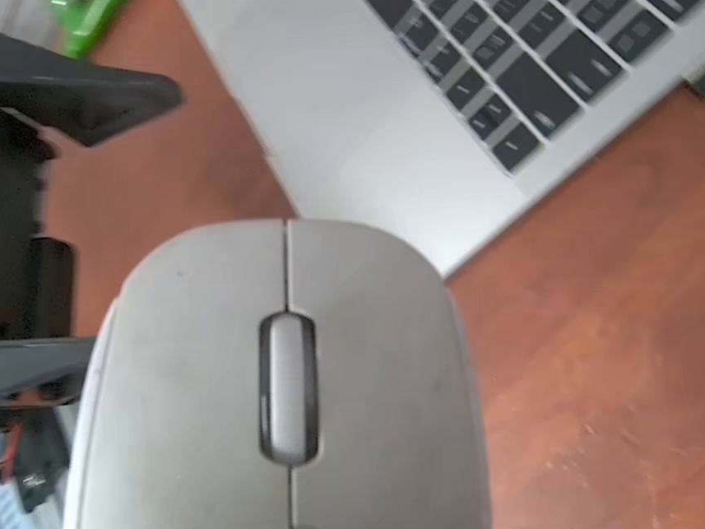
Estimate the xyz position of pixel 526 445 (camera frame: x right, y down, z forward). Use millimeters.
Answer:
(71, 71, 236)

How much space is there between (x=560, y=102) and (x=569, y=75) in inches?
0.42

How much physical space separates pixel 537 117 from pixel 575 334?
0.09 meters

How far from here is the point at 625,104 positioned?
23.3 centimetres

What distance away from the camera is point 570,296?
9.31 inches

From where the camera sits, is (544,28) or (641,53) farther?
(544,28)

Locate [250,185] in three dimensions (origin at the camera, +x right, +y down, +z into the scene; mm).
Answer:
(-65, -44, 339)

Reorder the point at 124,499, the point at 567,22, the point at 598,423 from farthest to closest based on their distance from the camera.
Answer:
the point at 567,22
the point at 598,423
the point at 124,499

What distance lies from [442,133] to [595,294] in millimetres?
96

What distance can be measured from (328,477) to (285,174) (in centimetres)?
26.3

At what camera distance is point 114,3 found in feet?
1.48

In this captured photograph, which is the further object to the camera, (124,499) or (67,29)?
(67,29)

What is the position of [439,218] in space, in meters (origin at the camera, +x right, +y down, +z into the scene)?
(0.038, -0.019, 0.266)

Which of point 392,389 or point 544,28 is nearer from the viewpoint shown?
point 392,389

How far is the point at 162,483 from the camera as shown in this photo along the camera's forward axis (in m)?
0.07

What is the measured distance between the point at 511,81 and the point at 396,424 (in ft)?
0.70

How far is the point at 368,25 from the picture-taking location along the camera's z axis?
30.5cm

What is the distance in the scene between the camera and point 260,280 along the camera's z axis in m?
0.08

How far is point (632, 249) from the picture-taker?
0.747 ft

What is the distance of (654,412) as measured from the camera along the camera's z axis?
0.707ft

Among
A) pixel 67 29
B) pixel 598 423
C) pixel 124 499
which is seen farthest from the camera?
pixel 67 29

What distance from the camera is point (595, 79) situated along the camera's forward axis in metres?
0.24

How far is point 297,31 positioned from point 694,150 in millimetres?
213
